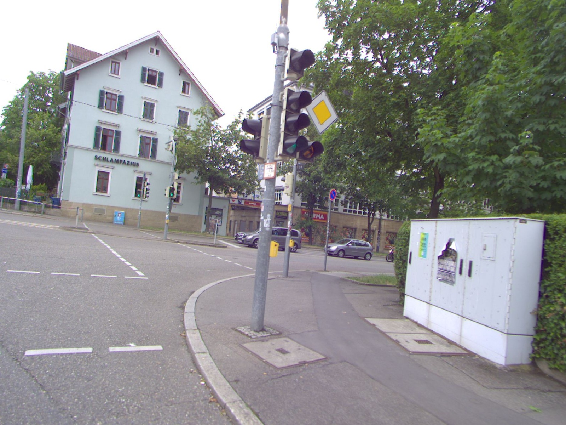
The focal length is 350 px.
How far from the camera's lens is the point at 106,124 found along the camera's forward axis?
29.4 meters

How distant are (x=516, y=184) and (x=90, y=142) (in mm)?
31171

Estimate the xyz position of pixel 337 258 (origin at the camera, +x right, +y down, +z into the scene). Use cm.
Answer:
(381, 311, 2461)

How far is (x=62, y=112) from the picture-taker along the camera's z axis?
3858 cm

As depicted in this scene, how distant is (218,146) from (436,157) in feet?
79.1

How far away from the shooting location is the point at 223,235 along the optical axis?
34.5m

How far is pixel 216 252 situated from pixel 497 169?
1322cm

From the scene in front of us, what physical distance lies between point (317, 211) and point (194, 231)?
46.3ft

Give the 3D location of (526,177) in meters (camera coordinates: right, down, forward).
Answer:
(3.27, -0.45, 4.80)

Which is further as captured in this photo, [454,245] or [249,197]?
[249,197]

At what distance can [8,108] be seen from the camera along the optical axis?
145 feet

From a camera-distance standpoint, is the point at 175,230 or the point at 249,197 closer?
the point at 175,230

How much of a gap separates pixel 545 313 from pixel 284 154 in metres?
3.48

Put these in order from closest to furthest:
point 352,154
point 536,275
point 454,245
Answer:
1. point 536,275
2. point 454,245
3. point 352,154

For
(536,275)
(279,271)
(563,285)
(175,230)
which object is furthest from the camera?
(175,230)

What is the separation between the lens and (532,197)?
5.19 meters

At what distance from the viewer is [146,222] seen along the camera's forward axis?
102 feet

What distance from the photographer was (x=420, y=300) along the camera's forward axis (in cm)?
590

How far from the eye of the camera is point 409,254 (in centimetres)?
676

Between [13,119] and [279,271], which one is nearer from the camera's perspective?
[279,271]

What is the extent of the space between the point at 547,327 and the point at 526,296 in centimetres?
37

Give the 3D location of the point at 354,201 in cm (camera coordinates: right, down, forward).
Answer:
(736, -110, 3634)

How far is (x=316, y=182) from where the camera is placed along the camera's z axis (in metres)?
34.2
